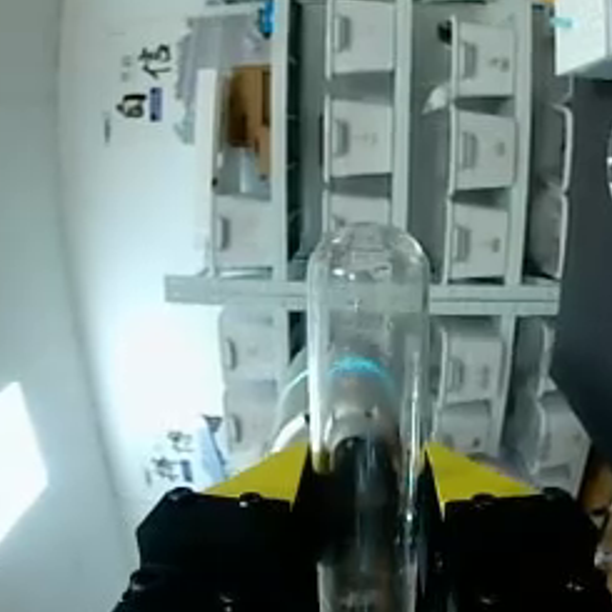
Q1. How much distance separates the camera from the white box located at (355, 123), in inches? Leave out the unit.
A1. 69

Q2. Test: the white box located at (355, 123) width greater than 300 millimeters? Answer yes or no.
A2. no

